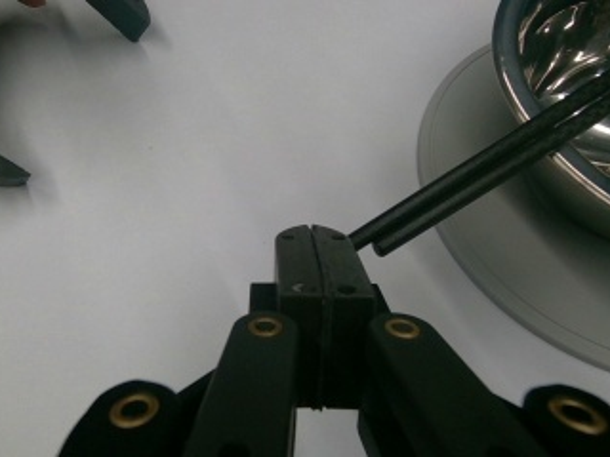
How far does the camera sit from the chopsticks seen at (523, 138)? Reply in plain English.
The camera sees the chopsticks seen at (523, 138) at a depth of 90 millimeters.
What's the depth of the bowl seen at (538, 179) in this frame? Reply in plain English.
From where the picture was taken, the bowl seen at (538, 179) is about 159 millimeters away.
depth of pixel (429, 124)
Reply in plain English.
The camera sees pixel (429, 124) at a depth of 180 millimeters.
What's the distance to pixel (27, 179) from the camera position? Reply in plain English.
Measured from the camera, pixel (27, 179) is 171 millimeters away.
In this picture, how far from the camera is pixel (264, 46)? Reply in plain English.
From the viewpoint of this photo, pixel (264, 46) is 206 millimeters away.
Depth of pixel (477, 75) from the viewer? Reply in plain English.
The scene depth at pixel (477, 75) is 194 millimeters.
